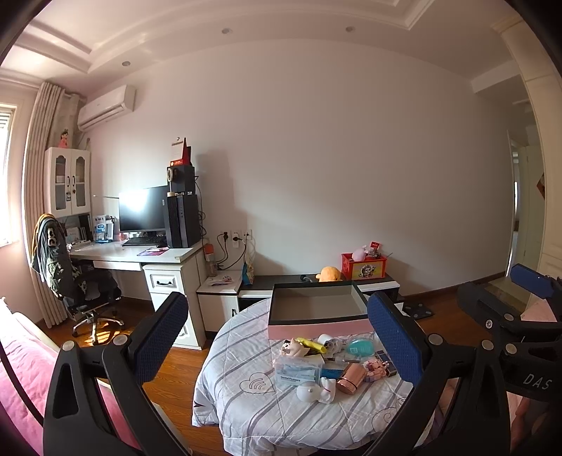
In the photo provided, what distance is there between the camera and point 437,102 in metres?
1.50

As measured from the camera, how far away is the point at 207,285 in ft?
4.93

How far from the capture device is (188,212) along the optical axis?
145.2 cm

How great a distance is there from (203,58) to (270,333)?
2275mm

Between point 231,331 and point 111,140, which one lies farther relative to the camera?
point 111,140

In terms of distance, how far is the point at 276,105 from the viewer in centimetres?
158.4

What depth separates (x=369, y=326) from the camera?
0.49 meters

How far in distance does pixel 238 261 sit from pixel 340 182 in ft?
3.46

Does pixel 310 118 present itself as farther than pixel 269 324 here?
Yes

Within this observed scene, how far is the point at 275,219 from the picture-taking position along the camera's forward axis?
5.627 feet

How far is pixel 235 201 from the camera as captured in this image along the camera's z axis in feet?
5.58

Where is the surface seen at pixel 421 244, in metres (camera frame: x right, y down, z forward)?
(1.385, 0.128, 1.722)

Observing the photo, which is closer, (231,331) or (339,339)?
(339,339)

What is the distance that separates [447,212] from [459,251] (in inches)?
19.68

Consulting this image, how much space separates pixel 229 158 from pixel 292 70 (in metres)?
0.99

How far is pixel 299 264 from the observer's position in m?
1.76

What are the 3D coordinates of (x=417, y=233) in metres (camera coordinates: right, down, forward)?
(1.312, 0.024, 1.709)
